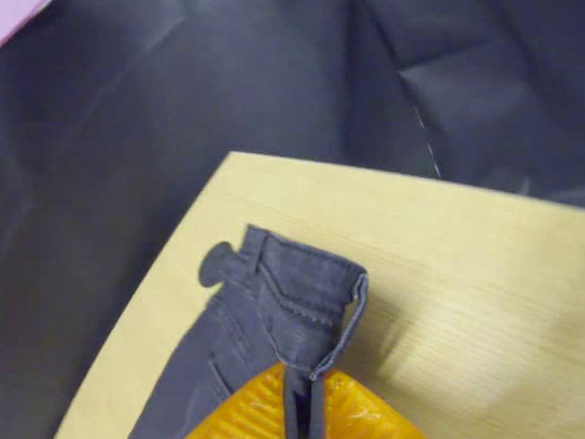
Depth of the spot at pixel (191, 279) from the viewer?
Maybe 0.312 meters.
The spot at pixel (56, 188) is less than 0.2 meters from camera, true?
no
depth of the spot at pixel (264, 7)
Maybe 0.450 meters.
